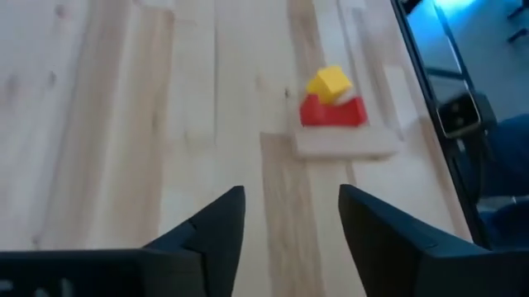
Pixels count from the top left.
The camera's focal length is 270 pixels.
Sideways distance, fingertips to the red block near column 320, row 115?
Right 41 mm.
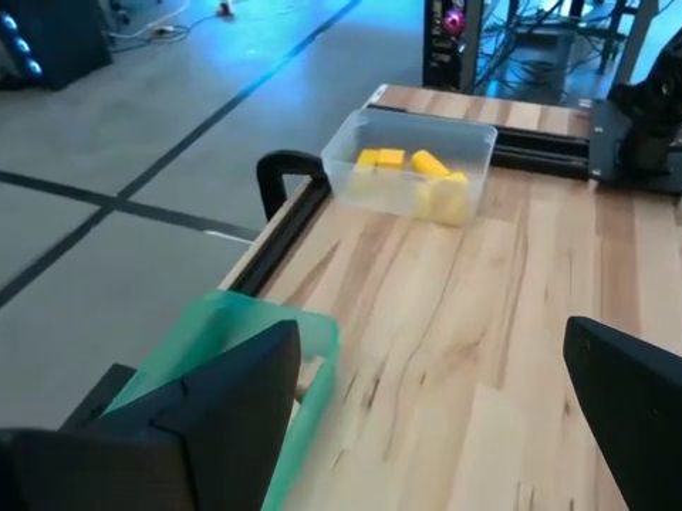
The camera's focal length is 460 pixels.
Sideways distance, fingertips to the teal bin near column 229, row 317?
Left 146 mm.
